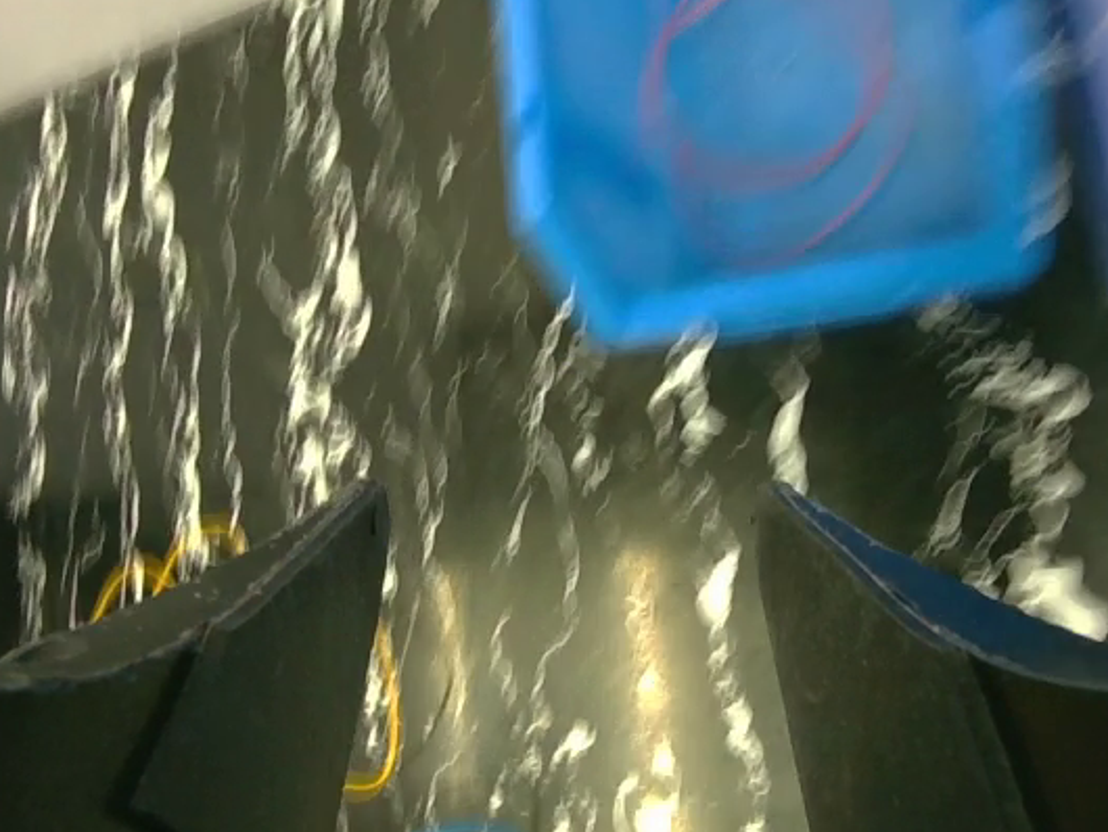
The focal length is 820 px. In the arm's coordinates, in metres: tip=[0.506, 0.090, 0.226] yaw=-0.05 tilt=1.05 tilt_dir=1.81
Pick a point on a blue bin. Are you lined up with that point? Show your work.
Blue bin: at (780, 289)
Going straight down, the gripper lands at: (795, 488)
Offset right in the image ~ 0.010 m
Offset up in the image ~ 0.070 m
Image right, in the arm's axes = (cos(yaw), sin(yaw)) = (cos(-0.05), sin(-0.05)) = (0.999, -0.050)
Image up, in the arm's axes = (-sin(yaw), cos(yaw)) = (0.050, 0.999)
Move = offset right * image right + offset up * image up = 0.010 * (0.999, -0.050) + 0.070 * (0.050, 0.999) = (0.013, 0.069) m
New position = tip + move = (0.506, 0.090) + (0.013, 0.069) = (0.519, 0.159) m
Distance to move = sqrt(0.013**2 + 0.069**2) = 0.070 m
Lined up (within 0.02 m)? 0.070 >= 0.02, so no
